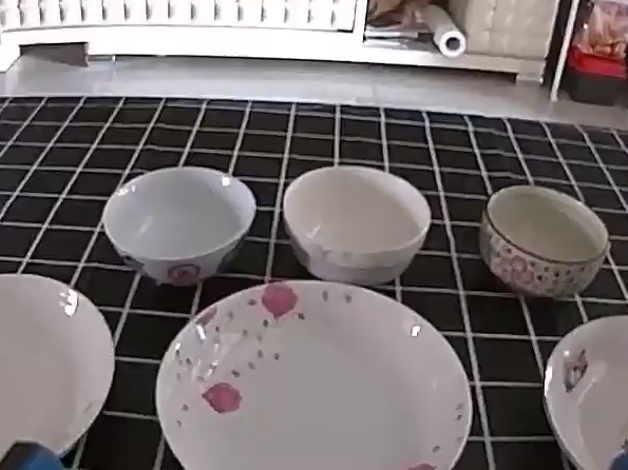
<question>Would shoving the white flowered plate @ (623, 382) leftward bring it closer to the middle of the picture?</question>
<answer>Yes</answer>
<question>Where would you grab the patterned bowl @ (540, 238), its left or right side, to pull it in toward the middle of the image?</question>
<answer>Left</answer>
